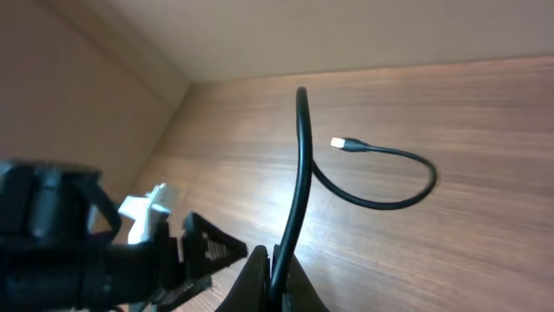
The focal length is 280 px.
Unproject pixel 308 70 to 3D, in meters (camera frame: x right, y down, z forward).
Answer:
(0.083, -0.204, 0.674)

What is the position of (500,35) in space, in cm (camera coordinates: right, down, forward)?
(34.7, -18.3, 42.6)

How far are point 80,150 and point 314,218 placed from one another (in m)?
0.64

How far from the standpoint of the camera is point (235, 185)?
0.62 meters

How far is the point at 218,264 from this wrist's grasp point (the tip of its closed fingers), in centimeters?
19.7

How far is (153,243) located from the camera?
0.910ft

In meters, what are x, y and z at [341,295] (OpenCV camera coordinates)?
(0.099, 0.205, 0.408)

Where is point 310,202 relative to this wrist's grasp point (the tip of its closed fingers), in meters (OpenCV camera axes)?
(0.066, 0.050, 0.414)

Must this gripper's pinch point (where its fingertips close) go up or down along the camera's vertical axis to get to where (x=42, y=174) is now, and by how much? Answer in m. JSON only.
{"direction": "up", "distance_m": 0.020}

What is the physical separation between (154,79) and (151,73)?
0.02 meters

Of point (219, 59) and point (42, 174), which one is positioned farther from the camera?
point (219, 59)

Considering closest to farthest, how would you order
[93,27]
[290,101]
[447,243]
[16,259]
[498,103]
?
[16,259]
[447,243]
[498,103]
[290,101]
[93,27]

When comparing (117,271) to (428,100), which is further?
(428,100)

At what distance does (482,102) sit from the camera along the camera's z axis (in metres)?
0.44

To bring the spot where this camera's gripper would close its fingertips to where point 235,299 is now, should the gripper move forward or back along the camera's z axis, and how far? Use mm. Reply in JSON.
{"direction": "back", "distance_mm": 36}

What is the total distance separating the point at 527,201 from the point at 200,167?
626 millimetres

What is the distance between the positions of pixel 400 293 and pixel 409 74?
0.38 metres

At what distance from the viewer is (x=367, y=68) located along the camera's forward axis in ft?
1.94

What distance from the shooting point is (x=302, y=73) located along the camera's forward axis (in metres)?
0.69

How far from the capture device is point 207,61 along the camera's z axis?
80.9 cm

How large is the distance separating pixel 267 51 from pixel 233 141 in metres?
0.23

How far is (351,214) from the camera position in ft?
1.51

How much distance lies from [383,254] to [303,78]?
0.44 metres

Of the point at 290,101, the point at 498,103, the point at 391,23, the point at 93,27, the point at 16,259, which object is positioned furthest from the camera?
the point at 93,27

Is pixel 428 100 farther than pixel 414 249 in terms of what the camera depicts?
Yes

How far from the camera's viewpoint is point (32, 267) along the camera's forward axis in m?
0.21

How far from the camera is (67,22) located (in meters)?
0.68
